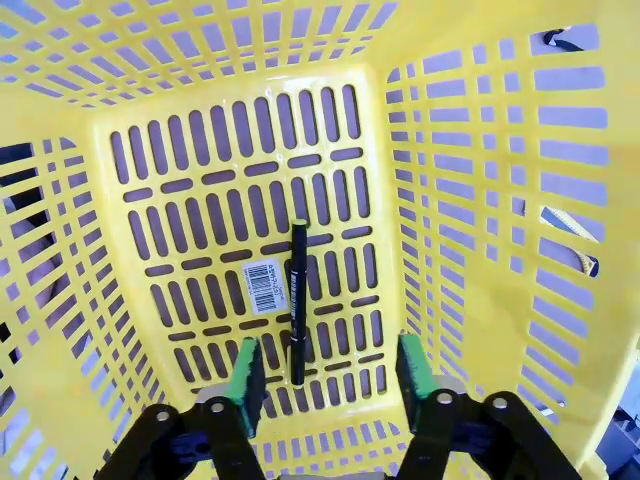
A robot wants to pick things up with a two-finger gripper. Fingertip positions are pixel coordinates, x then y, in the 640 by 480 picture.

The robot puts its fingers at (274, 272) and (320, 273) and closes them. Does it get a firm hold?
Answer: Yes

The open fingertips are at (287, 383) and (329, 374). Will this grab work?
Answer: No

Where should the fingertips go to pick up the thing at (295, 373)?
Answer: [[275, 306], [318, 305]]

